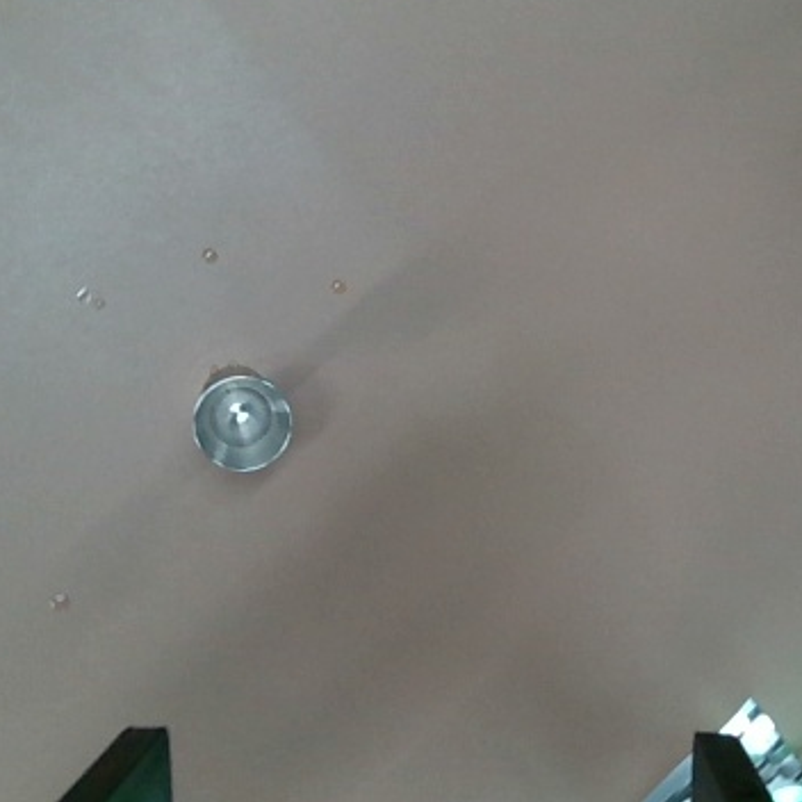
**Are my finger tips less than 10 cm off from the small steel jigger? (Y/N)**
N.

